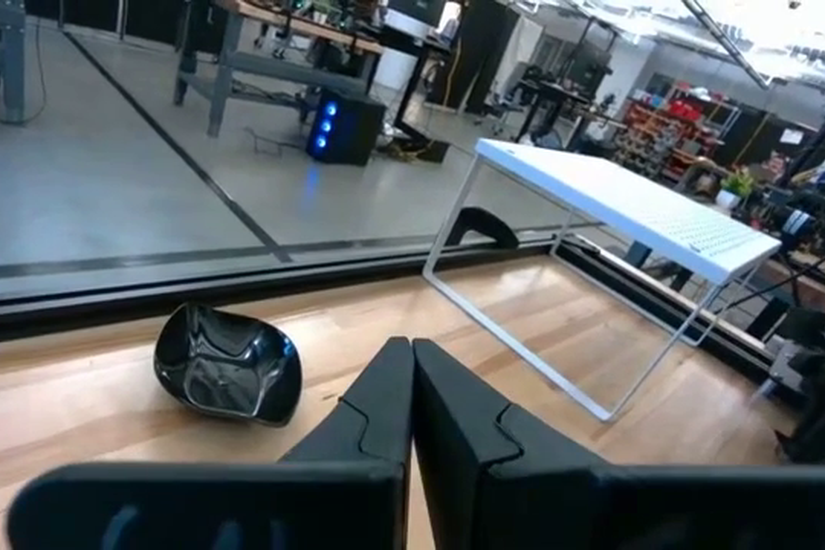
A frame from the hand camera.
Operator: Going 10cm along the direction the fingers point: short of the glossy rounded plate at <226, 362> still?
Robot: yes
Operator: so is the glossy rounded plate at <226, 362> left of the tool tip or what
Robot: yes
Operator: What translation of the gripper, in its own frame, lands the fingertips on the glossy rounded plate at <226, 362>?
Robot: 9.8cm to the left, 9.4cm down, 16.7cm forward
